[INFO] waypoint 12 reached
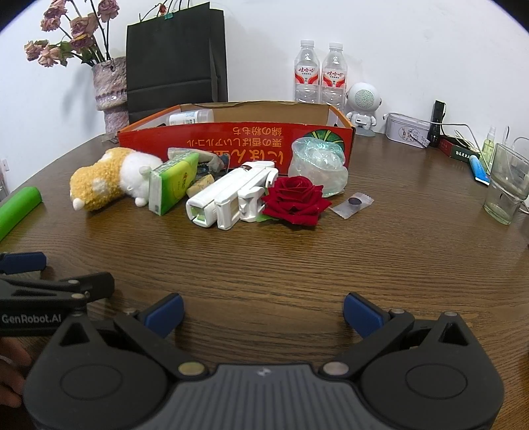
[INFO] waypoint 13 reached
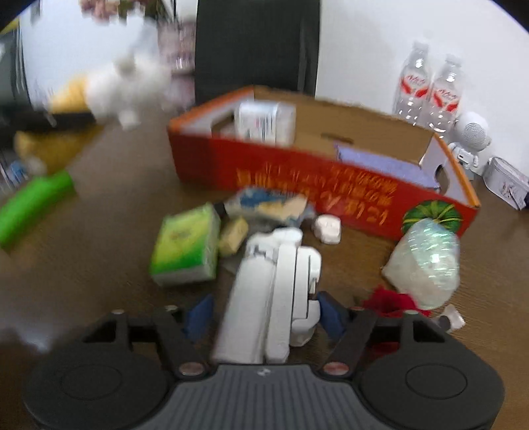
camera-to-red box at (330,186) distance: 19.8 cm
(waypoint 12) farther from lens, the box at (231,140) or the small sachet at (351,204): the box
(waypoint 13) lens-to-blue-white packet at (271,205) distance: 20.2 cm
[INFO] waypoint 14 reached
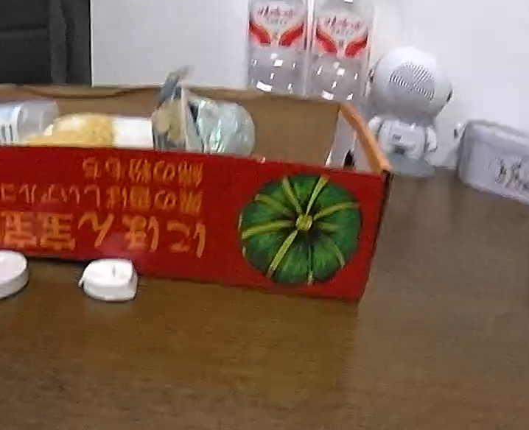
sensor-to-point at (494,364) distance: 24.9 cm
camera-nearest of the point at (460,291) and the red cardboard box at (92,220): the red cardboard box at (92,220)
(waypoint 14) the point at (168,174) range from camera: 25.7 cm
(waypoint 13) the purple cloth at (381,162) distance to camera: 31.5 cm
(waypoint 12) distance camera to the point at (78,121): 65.3 cm
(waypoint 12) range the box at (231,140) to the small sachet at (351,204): 16.3 cm
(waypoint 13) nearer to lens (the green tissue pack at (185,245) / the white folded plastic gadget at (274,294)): the white folded plastic gadget
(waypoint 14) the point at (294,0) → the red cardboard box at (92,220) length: 37.0 cm
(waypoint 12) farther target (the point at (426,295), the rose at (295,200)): the rose at (295,200)
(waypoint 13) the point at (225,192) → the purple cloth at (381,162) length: 22.3 cm
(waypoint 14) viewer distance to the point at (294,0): 53.6 cm
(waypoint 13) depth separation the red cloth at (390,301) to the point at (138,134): 26.4 cm
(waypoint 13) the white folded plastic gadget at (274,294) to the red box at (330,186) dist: 11.4 cm
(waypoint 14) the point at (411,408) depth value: 20.9 cm
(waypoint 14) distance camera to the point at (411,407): 20.9 cm
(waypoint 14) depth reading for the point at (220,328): 24.6 cm
